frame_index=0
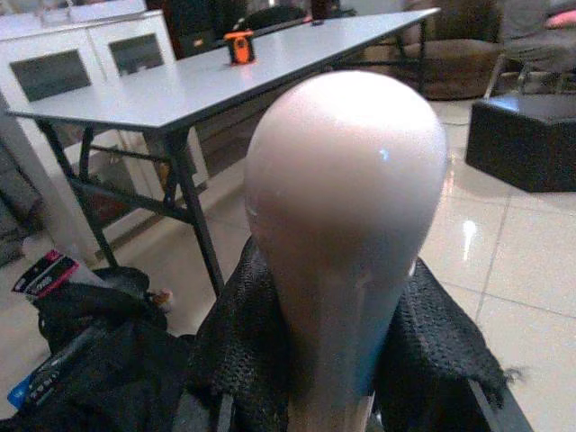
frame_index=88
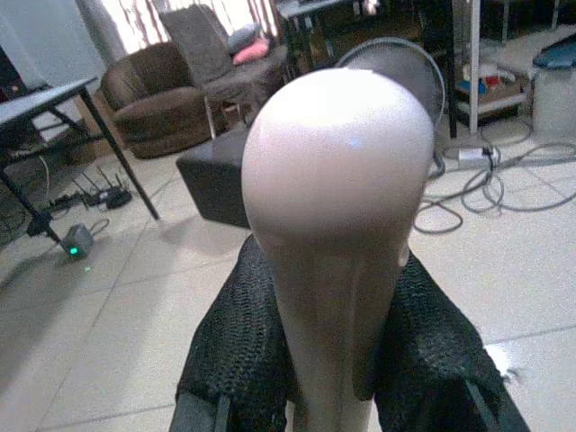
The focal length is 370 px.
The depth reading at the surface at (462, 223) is 106.8 cm.
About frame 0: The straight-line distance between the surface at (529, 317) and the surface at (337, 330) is 105.4 cm.
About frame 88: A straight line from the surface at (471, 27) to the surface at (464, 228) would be 73.3 cm long.
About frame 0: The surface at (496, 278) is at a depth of 101.3 cm.
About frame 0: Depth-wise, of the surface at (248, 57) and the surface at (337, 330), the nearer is the surface at (337, 330).
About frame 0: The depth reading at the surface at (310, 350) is 6.3 cm.
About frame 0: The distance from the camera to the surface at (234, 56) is 105.3 cm.
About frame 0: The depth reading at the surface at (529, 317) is 90.4 cm.
